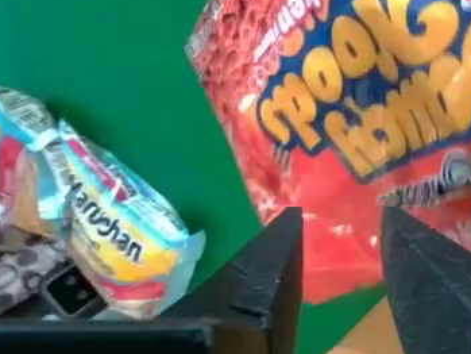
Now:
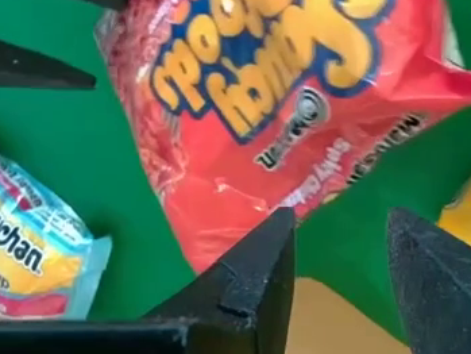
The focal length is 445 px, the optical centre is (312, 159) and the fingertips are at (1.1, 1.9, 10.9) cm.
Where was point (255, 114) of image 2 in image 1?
[381, 155]
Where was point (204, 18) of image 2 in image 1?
[322, 51]
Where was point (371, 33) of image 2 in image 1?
out of view
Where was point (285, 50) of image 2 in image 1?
[432, 104]
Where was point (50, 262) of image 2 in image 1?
[149, 255]
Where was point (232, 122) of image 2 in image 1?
[353, 161]
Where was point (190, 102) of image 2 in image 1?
[304, 138]
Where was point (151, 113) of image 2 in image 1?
[257, 145]
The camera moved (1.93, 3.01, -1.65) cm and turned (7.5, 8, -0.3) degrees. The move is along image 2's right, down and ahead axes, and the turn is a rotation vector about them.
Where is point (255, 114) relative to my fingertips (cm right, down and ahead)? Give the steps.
Match in image 1: (381, 155)
Lens distortion: small
Corrected for the turn = (381, 155) rotated by (-7.5, -8, 0.3) degrees = (318, 214)
Disparity in y = 214 - 114 = 100 px
Pixels from centre = 214 - 159 = 55 px
Depth = (focal length * move down - pixels from centre * move ahead) / disparity = (445 * 3.01 - 55 * (-1.65)) / 100 = (1339.45 - (-90.75)) / 100 = 1430.2 / 100 = 14.3 cm
Right of the camera = (x - centre x) * depth / focal length = (255 - 312) * 14.3 / 445 = -1.8 cm
Down from the camera = (y - centre y) * depth / focal length = (114 - 159) * 14.3 / 445 = -1.4 cm
From the fingertips = (right, down, depth) - fingertips = (-1.8, -1.4, 14.3) - (1.1, 1.9, 10.9) = (-2.9, -3.3, 3.4) cm
Is that point where the fingertips would close? no
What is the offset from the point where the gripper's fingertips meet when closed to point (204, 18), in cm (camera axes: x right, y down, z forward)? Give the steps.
Match in image 1: (322, 51)
Lens distortion: small
Corrected for the turn = (322, 51) rotated by (-7.5, -8, 0.3) degrees = (260, 111)
Disparity in y = 111 - 18 = 93 px
Pixels from centre = 111 - 159 = -48 px
Depth = (focal length * move down - pixels from centre * move ahead) / disparity = (445 * 3.01 - (-48) * (-1.65)) / 93 = (1339.45 - 79.2) / 93 = 1260.25 / 93 = 13.6 cm
Right of the camera = (x - centre x) * depth / focal length = (204 - 312) * 13.6 / 445 = -3.3 cm
Down from the camera = (y - centre y) * depth / focal length = (18 - 159) * 13.6 / 445 = -4.3 cm
From the fingertips = (right, down, depth) - fingertips = (-3.3, -4.3, 13.6) - (1.1, 1.9, 10.9) = (-4.4, -6.2, 2.7) cm
Is that point where the fingertips would close? no
